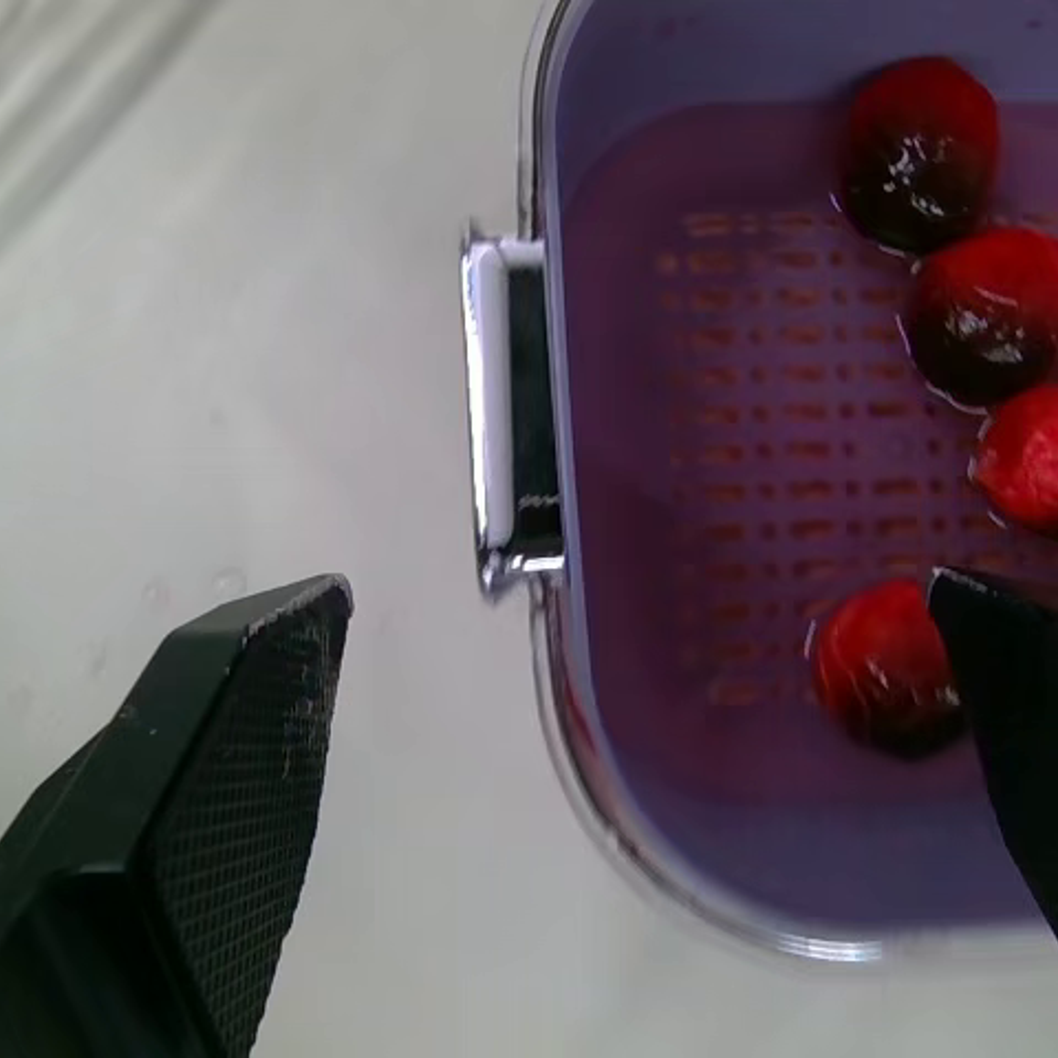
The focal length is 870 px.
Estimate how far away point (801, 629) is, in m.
0.174
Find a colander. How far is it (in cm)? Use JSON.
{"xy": [713, 450], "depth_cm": 17.6}
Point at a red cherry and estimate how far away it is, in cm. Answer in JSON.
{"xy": [924, 122], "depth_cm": 15.3}
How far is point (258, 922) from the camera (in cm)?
7.1
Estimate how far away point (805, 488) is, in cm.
17.6
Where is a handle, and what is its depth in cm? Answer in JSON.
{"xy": [503, 270], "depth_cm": 11.5}
